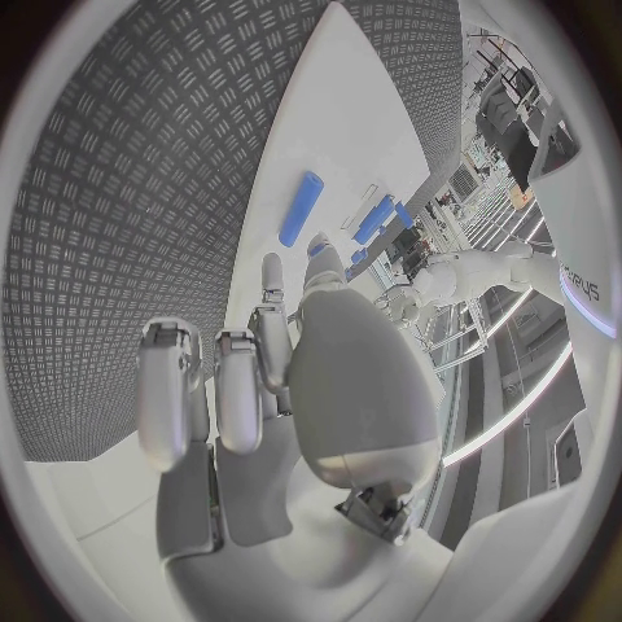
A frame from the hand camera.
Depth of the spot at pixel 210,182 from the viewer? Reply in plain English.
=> That's 0.073 m.
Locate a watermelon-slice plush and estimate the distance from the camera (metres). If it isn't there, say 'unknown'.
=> unknown
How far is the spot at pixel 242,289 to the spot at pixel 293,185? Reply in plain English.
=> 0.102 m
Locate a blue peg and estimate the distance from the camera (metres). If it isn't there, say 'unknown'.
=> 301,209, 0.111 m
